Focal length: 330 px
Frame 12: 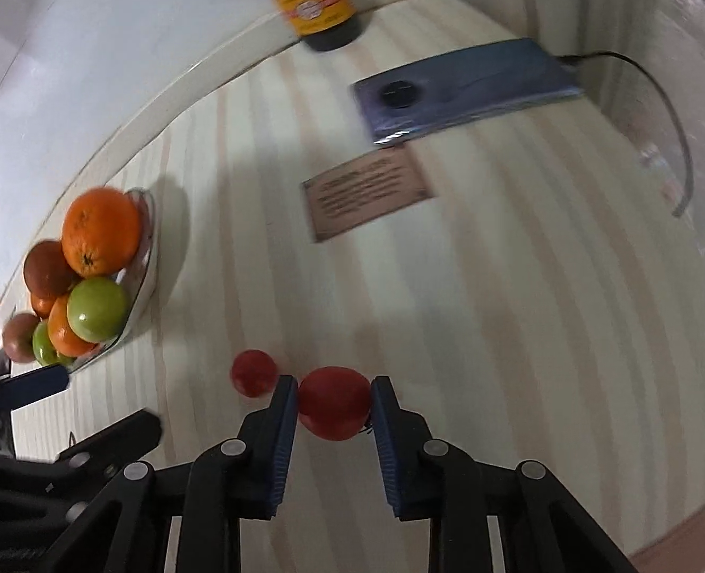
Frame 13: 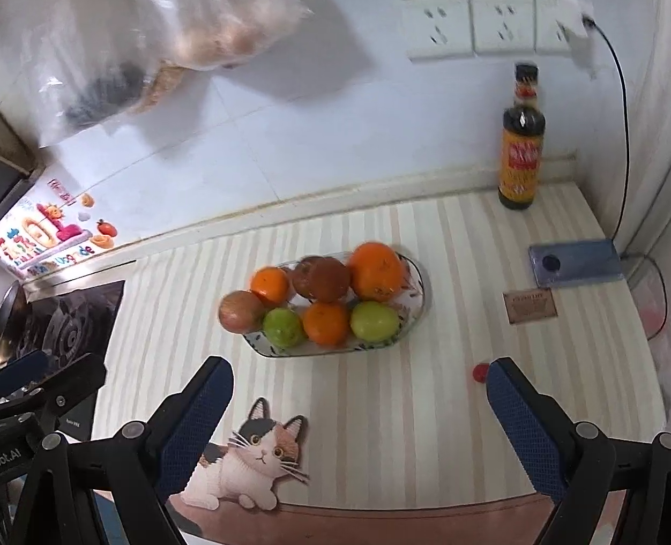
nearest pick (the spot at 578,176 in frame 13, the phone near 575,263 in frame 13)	phone near 575,263 in frame 13
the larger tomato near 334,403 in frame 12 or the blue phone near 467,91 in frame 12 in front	larger tomato
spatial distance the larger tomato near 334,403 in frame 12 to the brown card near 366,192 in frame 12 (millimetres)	123
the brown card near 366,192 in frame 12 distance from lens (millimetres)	188
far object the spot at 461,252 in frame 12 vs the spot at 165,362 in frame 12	spot at 165,362 in frame 12
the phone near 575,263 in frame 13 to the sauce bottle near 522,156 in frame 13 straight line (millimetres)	179
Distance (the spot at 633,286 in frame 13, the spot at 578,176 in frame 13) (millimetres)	245
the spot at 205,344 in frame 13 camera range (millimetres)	526
